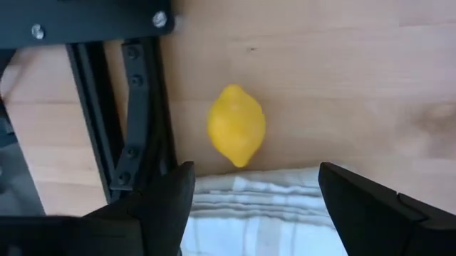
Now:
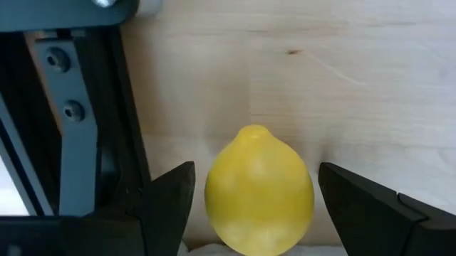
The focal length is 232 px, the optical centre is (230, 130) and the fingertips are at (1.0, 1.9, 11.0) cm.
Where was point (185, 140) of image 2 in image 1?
[194, 102]
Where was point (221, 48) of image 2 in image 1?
[213, 47]
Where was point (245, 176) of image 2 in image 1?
[227, 115]
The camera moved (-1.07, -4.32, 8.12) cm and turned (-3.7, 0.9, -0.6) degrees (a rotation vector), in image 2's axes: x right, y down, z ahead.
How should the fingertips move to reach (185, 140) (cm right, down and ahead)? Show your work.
Same point in image 1: (194, 102)
Lens distortion: small
With the camera's turn undone = (194, 102) rotated by (3.7, -0.9, 0.6) degrees = (190, 86)
Disparity in y = 86 - 140 = -54 px
Pixels from centre = 86 - 130 = -44 px
Depth = (focal length * move down - pixels from centre * move ahead) / disparity = (232 * (-4.32) - (-44) * 8.12) / (-54) = (-1002.24 - (-357.28)) / (-54) = -644.96 / (-54) = 11.9 cm
Right of the camera = (x - centre x) * depth / focal length = (185 - 230) * 11.9 / 232 = -2.3 cm
Down from the camera = (y - centre y) * depth / focal length = (140 - 130) * 11.9 / 232 = 0.5 cm
From the fingertips = (right, down, depth) - fingertips = (-2.3, 0.5, 11.9) - (1.0, 1.9, 11.0) = (-3.3, -1.4, 0.9) cm
Would closing now pinch that exact spot? maybe
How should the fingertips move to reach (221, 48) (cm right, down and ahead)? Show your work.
Same point in image 1: (213, 47)
Lens distortion: small
With the camera's turn undone = (213, 47) rotated by (3.7, -0.9, 0.6) degrees = (210, 29)
Disparity in y = 29 - 48 = -19 px
Pixels from centre = 29 - 130 = -101 px
Depth = (focal length * move down - pixels from centre * move ahead) / disparity = (232 * (-4.32) - (-101) * 8.12) / (-19) = (-1002.24 - (-820.12)) / (-19) = -182.12 / (-19) = 9.6 cm
Right of the camera = (x - centre x) * depth / focal length = (221 - 230) * 9.6 / 232 = -0.4 cm
Down from the camera = (y - centre y) * depth / focal length = (48 - 130) * 9.6 / 232 = -3.4 cm
From the fingertips = (right, down, depth) - fingertips = (-0.4, -3.4, 9.6) - (1.0, 1.9, 11.0) = (-1.4, -5.3, -1.4) cm
Would closing now pinch that exact spot? no
